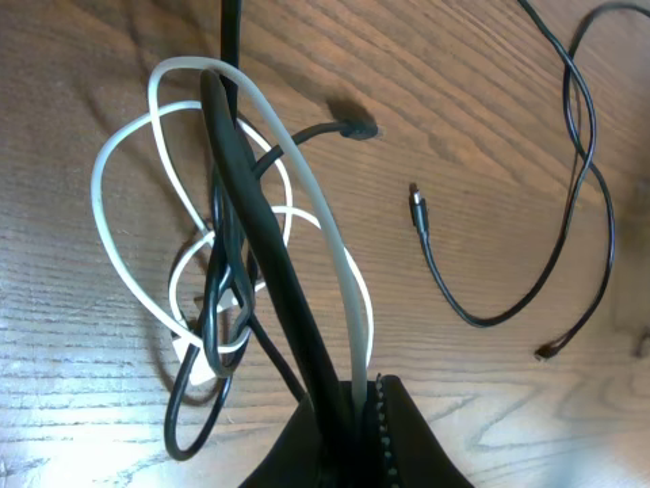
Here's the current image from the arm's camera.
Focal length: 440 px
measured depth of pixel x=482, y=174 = 312 millimeters
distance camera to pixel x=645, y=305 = 520 millimeters
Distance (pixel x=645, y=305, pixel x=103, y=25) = 619 millimeters
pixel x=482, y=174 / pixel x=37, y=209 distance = 266 millimeters
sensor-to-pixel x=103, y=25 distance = 180 millimeters
